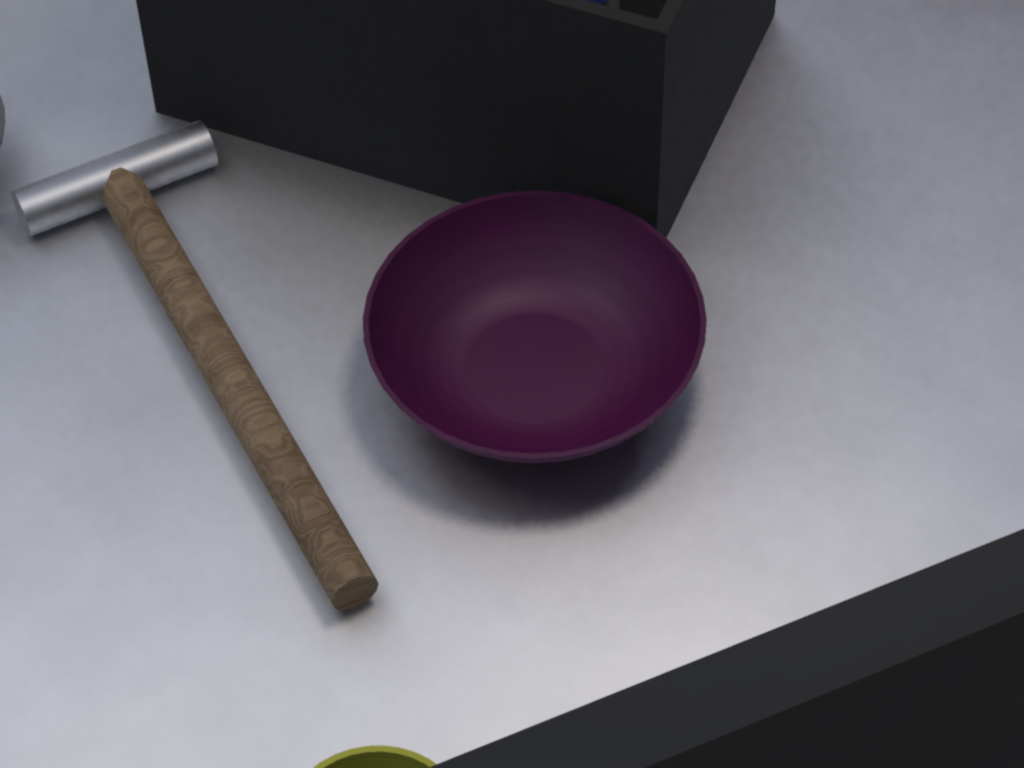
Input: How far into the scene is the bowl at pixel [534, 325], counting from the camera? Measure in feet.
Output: 4.4
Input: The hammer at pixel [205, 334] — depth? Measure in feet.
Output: 4.3
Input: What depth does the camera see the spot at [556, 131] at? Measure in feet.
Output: 4.4
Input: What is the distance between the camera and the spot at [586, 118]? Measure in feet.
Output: 4.3
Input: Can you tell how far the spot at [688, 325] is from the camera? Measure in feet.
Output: 4.3
